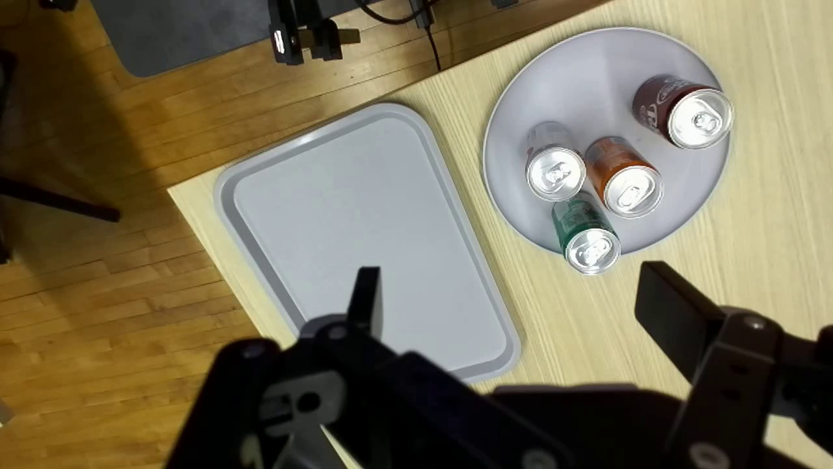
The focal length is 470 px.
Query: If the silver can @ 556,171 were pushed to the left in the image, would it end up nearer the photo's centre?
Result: Yes.
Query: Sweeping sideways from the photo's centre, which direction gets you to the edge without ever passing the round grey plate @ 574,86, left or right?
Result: Left.
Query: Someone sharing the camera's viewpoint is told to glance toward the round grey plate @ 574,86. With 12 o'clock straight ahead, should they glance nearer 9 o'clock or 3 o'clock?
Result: 3 o'clock.
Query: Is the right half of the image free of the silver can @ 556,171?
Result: No.
